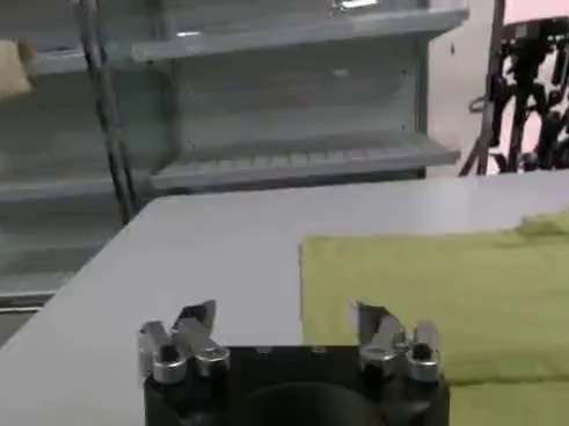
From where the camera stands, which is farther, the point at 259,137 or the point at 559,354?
the point at 259,137

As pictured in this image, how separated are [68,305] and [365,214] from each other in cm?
39.9

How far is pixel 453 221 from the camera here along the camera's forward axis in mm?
518

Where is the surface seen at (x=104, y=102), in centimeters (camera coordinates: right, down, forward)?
(-45.1, -27.8, 92.7)

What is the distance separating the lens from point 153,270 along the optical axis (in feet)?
1.50

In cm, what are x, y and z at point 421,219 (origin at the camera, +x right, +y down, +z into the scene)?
(18.5, 0.9, 53.4)

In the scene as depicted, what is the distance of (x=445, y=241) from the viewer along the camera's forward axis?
0.47 metres

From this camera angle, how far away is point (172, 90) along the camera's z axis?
1357 mm

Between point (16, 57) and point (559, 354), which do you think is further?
point (16, 57)

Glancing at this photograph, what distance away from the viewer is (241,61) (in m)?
1.34

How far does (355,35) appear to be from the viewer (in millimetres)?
1010

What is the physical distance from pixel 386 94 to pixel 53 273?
1.35 m

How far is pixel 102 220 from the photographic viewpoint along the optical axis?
1.48 meters

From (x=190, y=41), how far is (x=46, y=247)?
3.516 feet

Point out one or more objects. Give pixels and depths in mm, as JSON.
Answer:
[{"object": "shirt", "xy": [480, 289], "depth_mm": 370}]

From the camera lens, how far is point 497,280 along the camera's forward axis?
38.2cm

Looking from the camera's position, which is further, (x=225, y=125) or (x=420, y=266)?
(x=225, y=125)

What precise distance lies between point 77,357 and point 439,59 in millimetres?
1413
